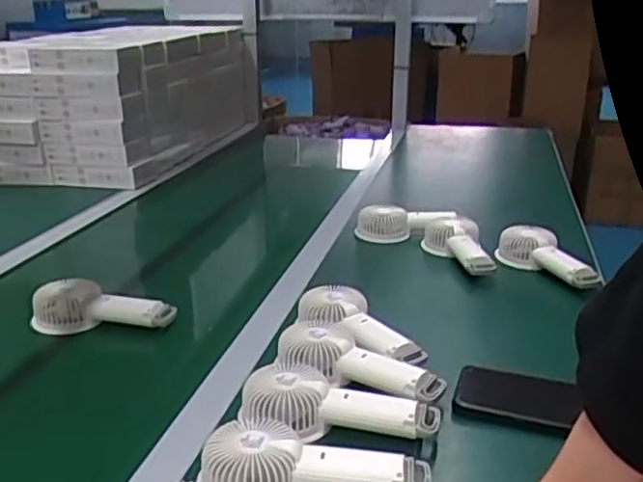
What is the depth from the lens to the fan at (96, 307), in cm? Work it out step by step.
Opposite edges: (30, 319), (177, 308)
Actual size across the line of sight: about 18.3 cm
Apparent size = sqrt((177 - 30)^2 + (319 - 308)^2) = 147 px
Focal length: about 660 px
Distance = focal length * actual size / apparent size = 660 * 18.3 / 147 = 82.2 cm
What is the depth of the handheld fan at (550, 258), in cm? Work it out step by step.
Opposite edges: (497, 244), (601, 278)
Actual size across the line of sight: about 15.3 cm
Apparent size = sqrt((601 - 497)^2 + (278 - 244)^2) = 109 px
Distance = focal length * actual size / apparent size = 660 * 15.3 / 109 = 92.6 cm
